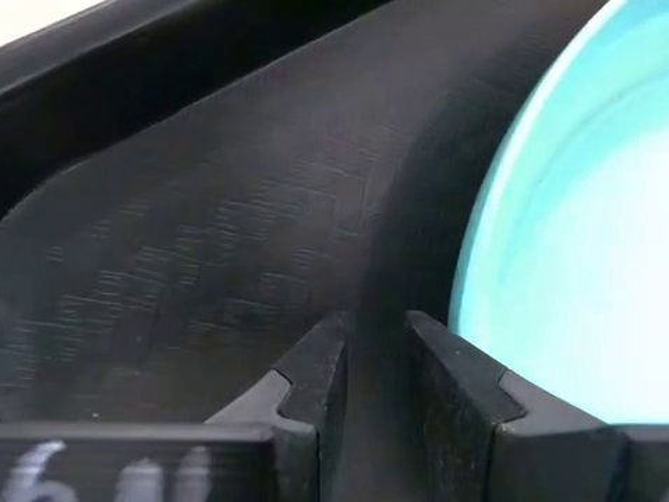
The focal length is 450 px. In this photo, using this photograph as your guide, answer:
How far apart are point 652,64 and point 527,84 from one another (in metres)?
0.038

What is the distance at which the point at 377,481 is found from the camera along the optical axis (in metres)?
0.143

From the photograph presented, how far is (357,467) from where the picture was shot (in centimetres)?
14.1

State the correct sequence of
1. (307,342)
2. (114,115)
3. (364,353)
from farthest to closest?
(364,353), (114,115), (307,342)

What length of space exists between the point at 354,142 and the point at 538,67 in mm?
71

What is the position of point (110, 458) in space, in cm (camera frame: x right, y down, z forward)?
(-1.8, 1.6, 3.6)

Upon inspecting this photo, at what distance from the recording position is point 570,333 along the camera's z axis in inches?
5.78

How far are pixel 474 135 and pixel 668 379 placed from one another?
0.112m

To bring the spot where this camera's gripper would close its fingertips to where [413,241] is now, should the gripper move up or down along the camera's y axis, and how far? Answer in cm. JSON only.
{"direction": "up", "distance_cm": 2.3}

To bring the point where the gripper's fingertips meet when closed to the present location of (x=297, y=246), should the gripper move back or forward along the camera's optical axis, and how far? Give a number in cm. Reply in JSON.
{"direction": "forward", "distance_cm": 2.2}

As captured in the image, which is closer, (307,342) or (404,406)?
(307,342)

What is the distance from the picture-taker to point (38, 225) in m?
0.113

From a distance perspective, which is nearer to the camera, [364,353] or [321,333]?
[321,333]

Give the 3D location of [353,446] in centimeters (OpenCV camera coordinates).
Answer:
(0.6, 6.1, 14.0)

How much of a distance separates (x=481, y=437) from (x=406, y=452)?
3.64 inches

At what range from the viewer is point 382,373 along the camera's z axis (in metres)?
0.141

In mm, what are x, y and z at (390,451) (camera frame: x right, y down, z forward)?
(18, 64, 144)

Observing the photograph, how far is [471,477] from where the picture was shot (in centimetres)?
6.5

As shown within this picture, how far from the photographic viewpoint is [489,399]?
6.5 centimetres

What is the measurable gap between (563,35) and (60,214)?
0.166 metres

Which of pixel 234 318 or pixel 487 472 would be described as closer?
pixel 487 472

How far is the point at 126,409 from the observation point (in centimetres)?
12.1

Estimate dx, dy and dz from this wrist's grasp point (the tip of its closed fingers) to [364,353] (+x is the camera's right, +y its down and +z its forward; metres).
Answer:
(-0.002, 0.012, 0.030)

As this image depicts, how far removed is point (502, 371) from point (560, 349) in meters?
0.087

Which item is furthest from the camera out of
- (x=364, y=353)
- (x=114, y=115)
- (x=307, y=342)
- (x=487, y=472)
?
(x=364, y=353)

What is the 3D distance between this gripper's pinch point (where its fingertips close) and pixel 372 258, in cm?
3.4

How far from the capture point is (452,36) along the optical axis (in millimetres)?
141
